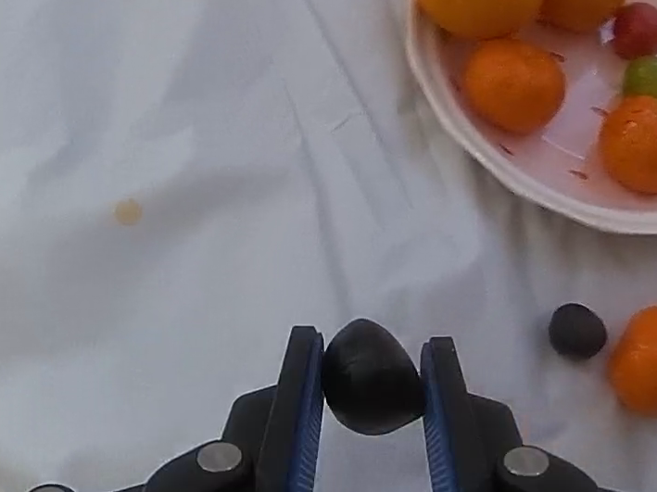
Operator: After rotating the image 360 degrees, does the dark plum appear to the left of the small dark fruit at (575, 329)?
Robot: Yes.
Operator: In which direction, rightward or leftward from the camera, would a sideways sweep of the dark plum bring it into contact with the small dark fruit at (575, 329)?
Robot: Rightward.
